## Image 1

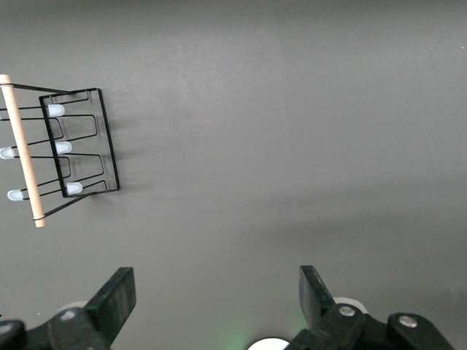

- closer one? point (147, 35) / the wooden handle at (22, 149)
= wooden handle at (22, 149)
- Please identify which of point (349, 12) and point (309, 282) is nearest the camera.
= point (309, 282)
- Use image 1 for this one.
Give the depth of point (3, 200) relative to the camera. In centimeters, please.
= 66.1
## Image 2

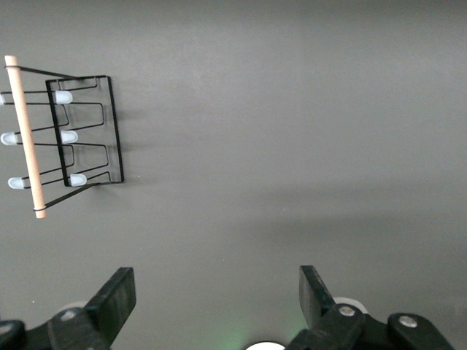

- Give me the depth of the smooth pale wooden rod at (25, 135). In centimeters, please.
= 43.5
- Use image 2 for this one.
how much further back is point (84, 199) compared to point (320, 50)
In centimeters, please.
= 8.5
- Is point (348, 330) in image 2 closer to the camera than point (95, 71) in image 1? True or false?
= true
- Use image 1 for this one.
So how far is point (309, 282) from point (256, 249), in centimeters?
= 54.9
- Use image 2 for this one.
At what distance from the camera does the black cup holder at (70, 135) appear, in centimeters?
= 48.3
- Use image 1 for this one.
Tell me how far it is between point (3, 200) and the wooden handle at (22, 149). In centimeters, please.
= 30.3
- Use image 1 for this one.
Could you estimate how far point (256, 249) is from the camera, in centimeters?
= 66.6
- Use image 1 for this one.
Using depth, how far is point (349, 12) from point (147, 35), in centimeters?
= 41.5
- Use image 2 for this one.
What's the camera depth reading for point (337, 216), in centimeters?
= 62.6
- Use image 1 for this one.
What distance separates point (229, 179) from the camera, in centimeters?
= 63.6
